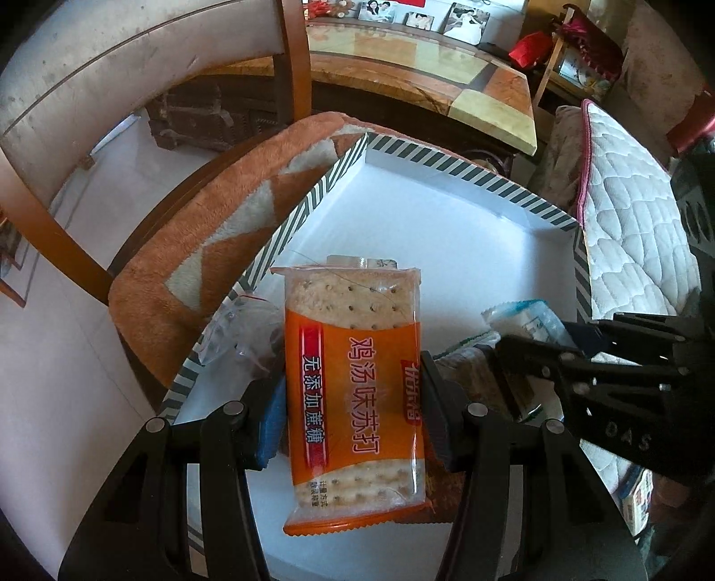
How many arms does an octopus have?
An octopus has eight arms.

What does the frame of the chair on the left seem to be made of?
It seems to be made of wood.

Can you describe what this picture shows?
A black gripper holds a packet of crackers over an open white box of other packets, which rests on a cushioned chair in a home.

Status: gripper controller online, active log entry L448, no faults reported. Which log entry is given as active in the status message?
The active log entry is L448.

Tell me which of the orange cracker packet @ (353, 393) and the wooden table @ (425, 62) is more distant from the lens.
Probably the wooden table.

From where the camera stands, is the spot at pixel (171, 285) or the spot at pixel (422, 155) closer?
The spot at pixel (171, 285) is nearer the lens.

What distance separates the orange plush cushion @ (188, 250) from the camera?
It's 198 mm away.

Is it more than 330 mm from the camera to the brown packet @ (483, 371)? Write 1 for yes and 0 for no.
0

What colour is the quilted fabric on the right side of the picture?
It is white with a dark pink edge.

